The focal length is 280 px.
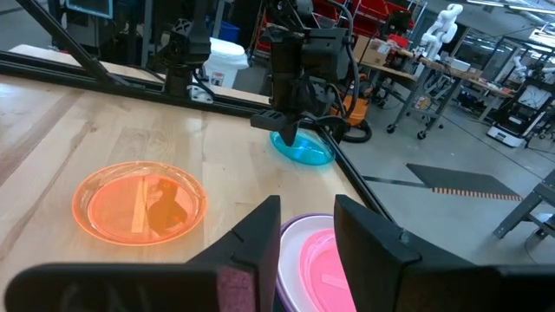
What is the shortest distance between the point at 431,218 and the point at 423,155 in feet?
4.568

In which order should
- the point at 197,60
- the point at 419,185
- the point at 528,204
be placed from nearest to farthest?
the point at 197,60
the point at 528,204
the point at 419,185

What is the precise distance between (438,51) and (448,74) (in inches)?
12.38

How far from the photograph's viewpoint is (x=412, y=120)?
14.891ft

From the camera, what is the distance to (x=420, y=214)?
2.238m

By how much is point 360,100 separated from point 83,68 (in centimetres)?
294.2

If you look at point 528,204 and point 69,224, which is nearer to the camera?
point 69,224

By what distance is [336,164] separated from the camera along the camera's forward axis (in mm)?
639

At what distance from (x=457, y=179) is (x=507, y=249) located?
39.81 inches

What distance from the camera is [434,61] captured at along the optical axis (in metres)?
3.249

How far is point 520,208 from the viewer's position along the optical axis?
216.9cm

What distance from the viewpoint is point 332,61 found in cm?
42.5

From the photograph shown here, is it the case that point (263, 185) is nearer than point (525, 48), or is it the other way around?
point (263, 185)

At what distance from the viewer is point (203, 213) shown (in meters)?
0.383

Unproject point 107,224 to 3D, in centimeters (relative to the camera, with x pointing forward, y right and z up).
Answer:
(32.8, -20.2, -7.8)

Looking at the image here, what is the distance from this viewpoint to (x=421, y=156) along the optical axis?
336.1 cm

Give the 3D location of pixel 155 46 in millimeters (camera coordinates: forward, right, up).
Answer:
(2639, -1166, 1054)

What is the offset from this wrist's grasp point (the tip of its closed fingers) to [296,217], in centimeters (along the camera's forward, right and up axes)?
(24.2, 1.1, -5.7)

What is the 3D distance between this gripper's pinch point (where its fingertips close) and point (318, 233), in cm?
25.3

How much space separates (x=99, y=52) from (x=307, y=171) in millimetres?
2594

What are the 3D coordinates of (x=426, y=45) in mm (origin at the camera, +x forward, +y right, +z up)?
(3224, 1706, 1300)

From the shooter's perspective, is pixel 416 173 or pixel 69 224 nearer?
pixel 69 224

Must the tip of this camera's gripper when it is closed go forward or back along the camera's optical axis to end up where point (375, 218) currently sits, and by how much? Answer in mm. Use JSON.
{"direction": "back", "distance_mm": 27}

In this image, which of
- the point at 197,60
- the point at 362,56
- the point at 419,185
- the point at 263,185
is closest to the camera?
the point at 263,185

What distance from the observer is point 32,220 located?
0.303m

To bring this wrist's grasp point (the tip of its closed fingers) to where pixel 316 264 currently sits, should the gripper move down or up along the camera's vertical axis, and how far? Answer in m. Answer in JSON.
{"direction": "down", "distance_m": 0.102}

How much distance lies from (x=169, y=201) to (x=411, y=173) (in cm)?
288.3
